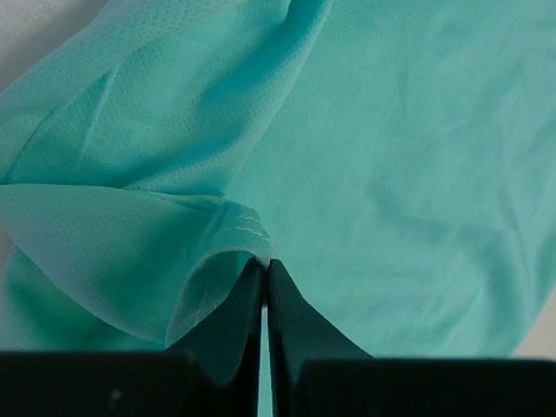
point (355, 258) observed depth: 0.225 m
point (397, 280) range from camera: 0.245 m
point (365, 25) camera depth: 0.183 m
